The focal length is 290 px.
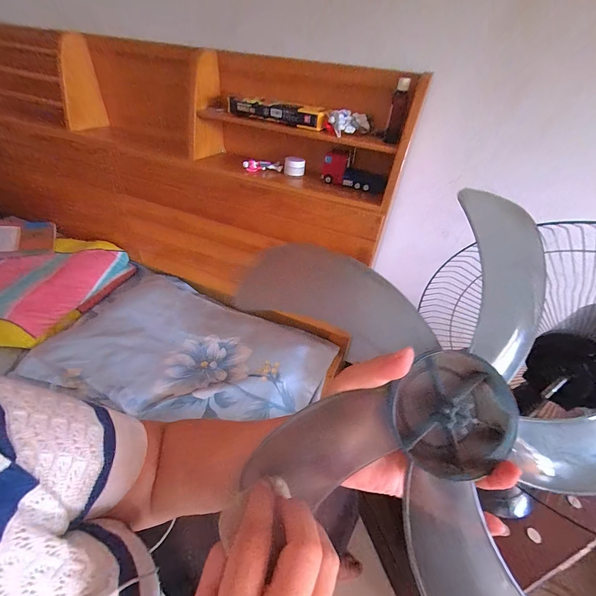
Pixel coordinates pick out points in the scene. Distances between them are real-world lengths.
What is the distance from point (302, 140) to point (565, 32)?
1.712 feet

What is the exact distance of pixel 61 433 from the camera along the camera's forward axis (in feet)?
0.693

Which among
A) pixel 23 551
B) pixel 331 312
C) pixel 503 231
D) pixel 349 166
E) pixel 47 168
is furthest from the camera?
pixel 47 168

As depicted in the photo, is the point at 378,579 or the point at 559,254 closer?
the point at 559,254

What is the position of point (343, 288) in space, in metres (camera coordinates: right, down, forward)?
(0.129, -0.028, 0.824)

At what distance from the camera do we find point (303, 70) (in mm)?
680

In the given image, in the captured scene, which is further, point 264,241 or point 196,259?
point 196,259

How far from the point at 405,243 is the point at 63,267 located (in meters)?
1.029

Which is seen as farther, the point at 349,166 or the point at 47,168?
the point at 47,168

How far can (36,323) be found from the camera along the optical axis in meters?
0.788

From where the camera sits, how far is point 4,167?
1086mm

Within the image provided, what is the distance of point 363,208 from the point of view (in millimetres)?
639

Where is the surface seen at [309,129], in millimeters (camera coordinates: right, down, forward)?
(27, -394, 680)

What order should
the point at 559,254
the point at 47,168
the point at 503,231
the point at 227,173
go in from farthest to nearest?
the point at 47,168, the point at 227,173, the point at 559,254, the point at 503,231

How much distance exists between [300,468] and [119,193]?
1023 millimetres

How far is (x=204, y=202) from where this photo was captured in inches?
30.76

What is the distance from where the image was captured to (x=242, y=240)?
0.807 m

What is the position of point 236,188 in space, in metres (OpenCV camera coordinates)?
(-0.159, -0.282, 0.747)

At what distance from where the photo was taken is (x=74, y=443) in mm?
214

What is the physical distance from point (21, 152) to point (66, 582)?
55.05 inches

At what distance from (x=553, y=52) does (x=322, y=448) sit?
2.715ft

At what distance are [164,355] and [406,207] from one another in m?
0.761

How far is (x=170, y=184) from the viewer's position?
82.3 centimetres
